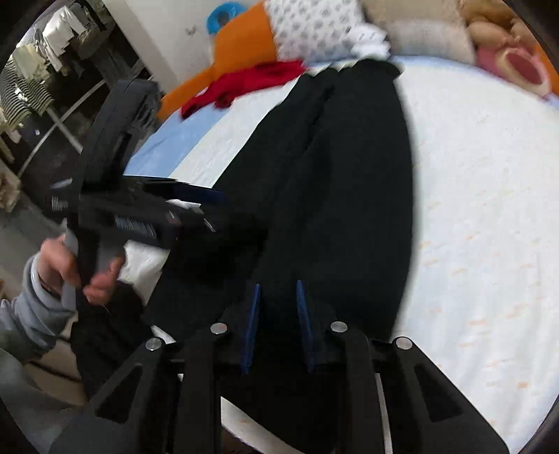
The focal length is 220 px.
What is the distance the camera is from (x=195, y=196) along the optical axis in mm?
206

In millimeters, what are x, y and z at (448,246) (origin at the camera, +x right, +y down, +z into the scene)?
(125, 11, 124)

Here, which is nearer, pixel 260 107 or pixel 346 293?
pixel 346 293

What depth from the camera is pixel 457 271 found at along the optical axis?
112mm

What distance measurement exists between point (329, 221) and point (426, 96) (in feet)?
1.066

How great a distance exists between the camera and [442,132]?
18.8 cm

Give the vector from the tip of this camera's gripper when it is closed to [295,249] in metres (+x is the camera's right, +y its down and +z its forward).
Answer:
(0.008, -0.025, 0.004)

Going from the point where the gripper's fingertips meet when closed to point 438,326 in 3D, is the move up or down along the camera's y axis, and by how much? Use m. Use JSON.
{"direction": "down", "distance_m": 0.023}

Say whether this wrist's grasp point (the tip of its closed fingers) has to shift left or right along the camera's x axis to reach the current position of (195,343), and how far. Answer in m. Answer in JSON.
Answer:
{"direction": "left", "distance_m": 0.030}

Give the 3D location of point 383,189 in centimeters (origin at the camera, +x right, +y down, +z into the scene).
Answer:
(7.6, -3.1, 14.3)

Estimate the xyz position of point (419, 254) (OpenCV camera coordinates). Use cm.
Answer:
(10.0, 1.6, 13.2)

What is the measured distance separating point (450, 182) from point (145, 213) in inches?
9.46

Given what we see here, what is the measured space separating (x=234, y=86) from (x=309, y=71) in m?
0.265

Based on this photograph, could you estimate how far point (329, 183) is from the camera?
156 mm

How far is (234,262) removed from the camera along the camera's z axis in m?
0.142

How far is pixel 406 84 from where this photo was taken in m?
0.285

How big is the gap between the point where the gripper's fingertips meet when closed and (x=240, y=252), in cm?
4.0

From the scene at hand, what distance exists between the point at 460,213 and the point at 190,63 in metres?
1.685

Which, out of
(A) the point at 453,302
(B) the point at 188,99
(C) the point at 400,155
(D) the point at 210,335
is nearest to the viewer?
(D) the point at 210,335

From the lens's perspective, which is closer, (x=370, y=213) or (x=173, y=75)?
(x=370, y=213)

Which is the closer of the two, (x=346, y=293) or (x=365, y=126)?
(x=346, y=293)

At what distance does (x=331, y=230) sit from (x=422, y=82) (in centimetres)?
41.8

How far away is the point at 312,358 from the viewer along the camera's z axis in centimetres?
6.1

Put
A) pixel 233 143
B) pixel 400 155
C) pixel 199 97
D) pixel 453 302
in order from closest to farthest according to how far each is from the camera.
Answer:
pixel 453 302 < pixel 400 155 < pixel 233 143 < pixel 199 97

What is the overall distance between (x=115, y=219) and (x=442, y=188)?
24.6 cm

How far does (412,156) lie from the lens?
0.599 feet

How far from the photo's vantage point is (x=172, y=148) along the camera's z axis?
0.590m
